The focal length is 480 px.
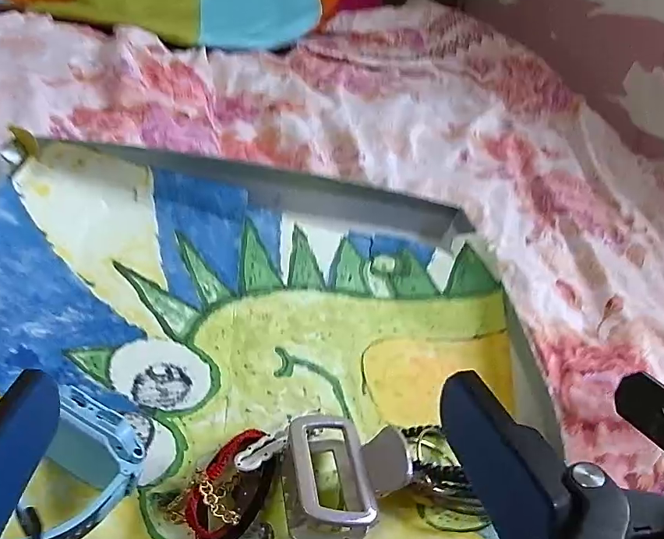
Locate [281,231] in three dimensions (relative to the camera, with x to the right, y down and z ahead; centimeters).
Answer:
(-3.5, -2.6, 33.5)

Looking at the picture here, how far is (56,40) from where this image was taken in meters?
0.47

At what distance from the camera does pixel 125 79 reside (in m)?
0.41

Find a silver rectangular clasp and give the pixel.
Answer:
(325, 478)

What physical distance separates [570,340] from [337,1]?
1030 millimetres

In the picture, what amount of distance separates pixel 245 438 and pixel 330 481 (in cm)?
5.4

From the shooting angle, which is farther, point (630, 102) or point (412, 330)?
point (630, 102)

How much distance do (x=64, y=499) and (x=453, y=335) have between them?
0.860ft

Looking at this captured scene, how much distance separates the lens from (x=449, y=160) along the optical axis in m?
0.66

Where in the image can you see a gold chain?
[215,498]

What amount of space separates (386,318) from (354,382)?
0.194 ft

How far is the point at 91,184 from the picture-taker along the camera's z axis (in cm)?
29.0

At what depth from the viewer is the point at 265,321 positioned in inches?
11.24

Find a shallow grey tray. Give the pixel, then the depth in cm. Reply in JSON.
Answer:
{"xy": [305, 194], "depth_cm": 34.9}

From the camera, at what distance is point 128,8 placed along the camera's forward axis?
857 mm

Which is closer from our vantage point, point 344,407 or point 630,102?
point 344,407

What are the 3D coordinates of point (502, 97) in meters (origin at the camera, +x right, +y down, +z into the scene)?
(0.421, -0.398, 1.050)

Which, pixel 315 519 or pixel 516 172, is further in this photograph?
pixel 516 172

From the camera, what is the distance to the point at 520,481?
0.08 m

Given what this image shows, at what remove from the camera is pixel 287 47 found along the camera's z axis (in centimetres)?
98.8

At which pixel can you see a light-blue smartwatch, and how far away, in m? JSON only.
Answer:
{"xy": [95, 439], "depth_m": 0.166}
